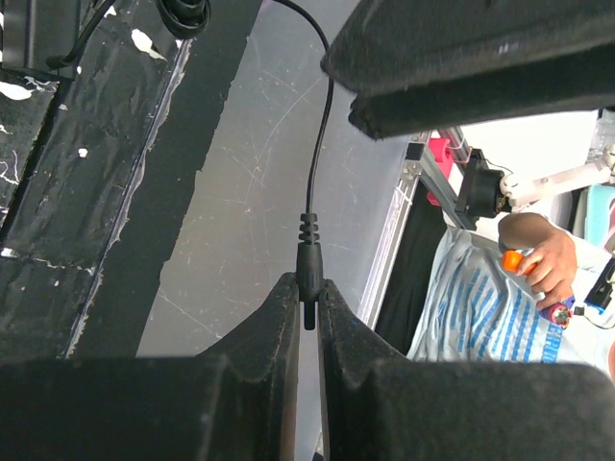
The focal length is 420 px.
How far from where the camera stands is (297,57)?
432mm

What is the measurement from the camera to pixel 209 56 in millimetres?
343

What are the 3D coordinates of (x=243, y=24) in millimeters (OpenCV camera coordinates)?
(-56, -181, 366)

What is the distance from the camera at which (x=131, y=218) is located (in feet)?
1.031

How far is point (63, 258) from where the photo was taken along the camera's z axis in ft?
0.925

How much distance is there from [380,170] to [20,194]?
0.481 meters

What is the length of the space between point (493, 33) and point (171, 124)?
0.946 ft

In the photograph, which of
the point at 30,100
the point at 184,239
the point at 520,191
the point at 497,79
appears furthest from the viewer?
the point at 520,191

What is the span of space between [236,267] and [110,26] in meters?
0.231

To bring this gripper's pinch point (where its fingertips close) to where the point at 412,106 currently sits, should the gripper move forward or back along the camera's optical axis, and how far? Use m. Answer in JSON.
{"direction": "back", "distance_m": 0.021}

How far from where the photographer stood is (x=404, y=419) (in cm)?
3.0

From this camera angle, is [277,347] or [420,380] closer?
[420,380]

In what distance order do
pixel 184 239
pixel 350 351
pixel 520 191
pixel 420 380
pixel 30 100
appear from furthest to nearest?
pixel 520 191 → pixel 184 239 → pixel 30 100 → pixel 350 351 → pixel 420 380

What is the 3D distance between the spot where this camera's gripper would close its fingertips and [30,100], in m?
0.215

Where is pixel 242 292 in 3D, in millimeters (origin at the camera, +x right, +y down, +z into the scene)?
(-67, 64, 432)

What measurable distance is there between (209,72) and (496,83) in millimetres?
278

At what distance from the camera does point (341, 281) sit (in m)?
0.605

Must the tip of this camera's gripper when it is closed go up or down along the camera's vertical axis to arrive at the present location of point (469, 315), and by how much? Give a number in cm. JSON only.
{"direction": "down", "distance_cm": 18.4}

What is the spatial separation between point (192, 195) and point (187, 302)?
3.80 inches

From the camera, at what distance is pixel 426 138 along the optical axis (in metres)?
0.744

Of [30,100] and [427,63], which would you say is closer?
[427,63]

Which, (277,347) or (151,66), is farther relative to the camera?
(151,66)

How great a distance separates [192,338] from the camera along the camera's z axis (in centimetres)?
38.7

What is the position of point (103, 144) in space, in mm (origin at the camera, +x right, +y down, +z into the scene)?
(-141, -60, 289)

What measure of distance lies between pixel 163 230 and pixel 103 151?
0.078 metres

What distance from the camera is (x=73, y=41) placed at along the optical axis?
261 millimetres

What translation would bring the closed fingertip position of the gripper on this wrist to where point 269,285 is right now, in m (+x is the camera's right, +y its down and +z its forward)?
(-0.042, 0.043, 0.318)
